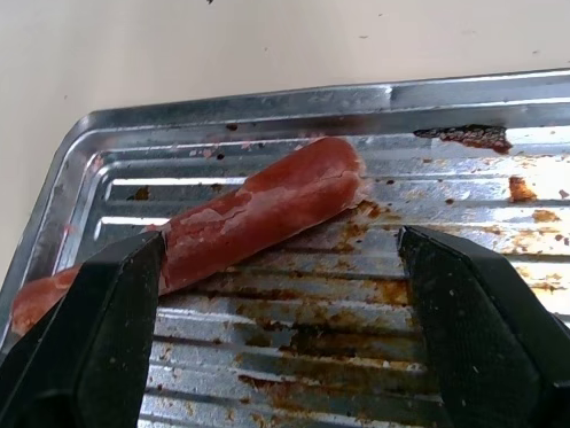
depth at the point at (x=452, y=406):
8.4 centimeters
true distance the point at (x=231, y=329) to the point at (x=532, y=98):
9.0 centimeters
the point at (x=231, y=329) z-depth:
11.1 centimeters
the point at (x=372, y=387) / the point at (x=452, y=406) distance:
1.7 centimeters
